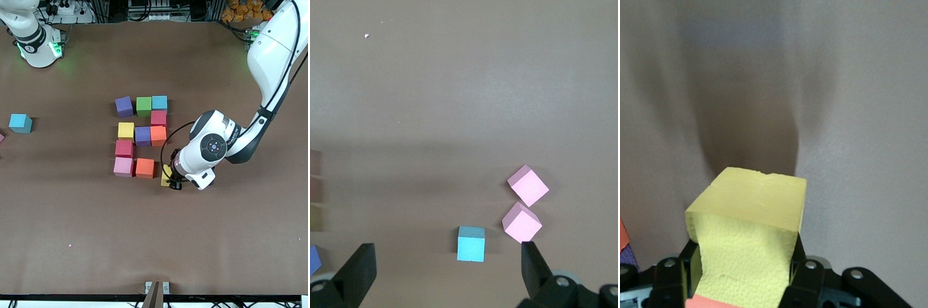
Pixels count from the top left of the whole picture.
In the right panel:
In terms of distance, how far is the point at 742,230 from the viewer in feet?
0.40

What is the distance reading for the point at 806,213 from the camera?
22.5 centimetres

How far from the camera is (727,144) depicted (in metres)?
0.20

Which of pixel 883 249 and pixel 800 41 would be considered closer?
pixel 800 41

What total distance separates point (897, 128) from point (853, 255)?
0.426ft

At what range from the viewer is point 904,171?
0.20m

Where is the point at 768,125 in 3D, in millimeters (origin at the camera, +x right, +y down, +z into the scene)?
(-5, -22, 192)

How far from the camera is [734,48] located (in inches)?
6.68

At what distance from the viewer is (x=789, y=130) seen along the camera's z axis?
0.633 ft

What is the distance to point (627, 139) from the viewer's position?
0.20 m

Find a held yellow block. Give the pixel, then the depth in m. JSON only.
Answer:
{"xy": [748, 246], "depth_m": 0.125}

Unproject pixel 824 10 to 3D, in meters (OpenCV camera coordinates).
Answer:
(0.032, -0.091, 0.159)

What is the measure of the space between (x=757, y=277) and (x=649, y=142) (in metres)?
0.14

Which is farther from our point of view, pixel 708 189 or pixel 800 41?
pixel 800 41

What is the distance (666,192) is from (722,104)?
99mm

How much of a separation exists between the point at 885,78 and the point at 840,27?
0.155 feet

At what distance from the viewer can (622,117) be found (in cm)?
19.2
